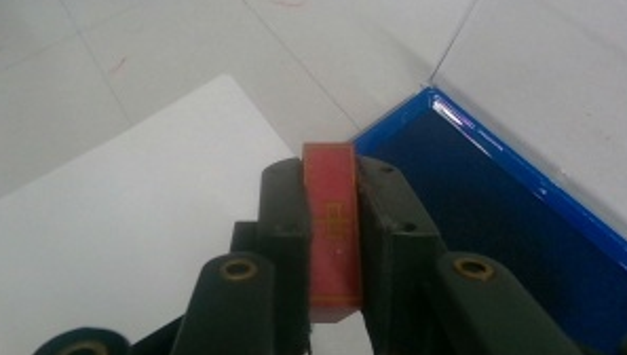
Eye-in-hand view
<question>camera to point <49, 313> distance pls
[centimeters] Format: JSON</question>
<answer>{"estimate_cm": 18.5}</answer>
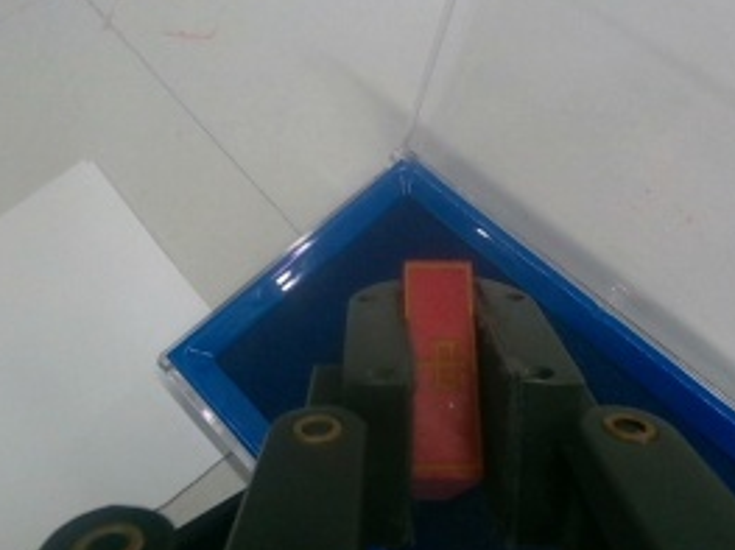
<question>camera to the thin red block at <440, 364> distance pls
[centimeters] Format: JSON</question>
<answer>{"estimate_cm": 9.1}</answer>
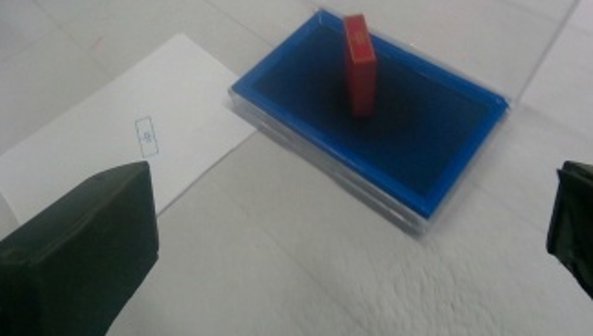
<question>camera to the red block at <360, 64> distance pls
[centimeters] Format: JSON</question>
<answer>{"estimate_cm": 17.7}</answer>
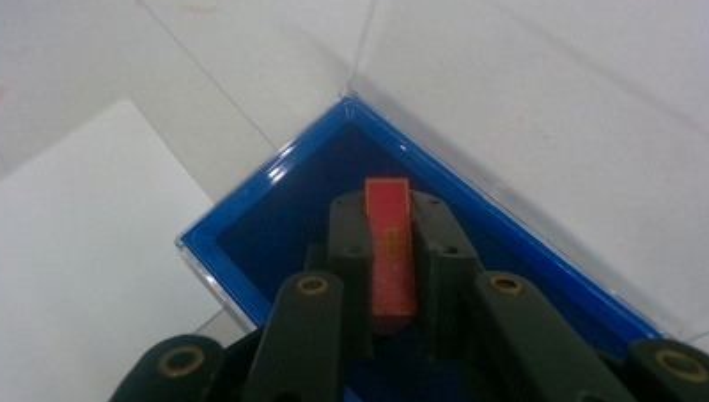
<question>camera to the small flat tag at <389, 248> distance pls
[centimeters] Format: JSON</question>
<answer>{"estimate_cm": 9.1}</answer>
